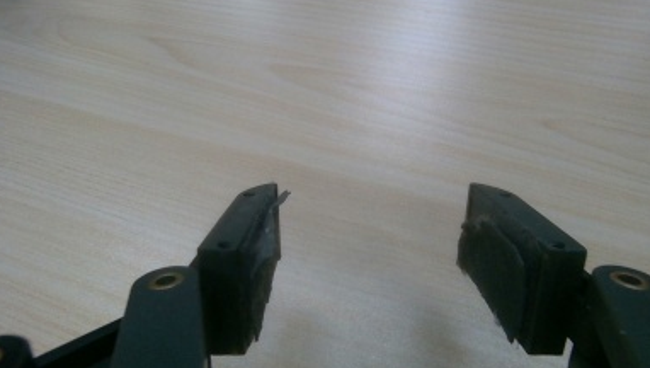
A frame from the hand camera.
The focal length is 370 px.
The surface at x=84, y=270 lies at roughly 14.2 centimeters from the camera.
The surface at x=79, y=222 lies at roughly 15.5 centimeters from the camera.
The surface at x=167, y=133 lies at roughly 18.6 centimeters from the camera.
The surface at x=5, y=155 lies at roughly 17.9 centimeters from the camera.
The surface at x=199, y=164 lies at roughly 17.3 centimeters from the camera.
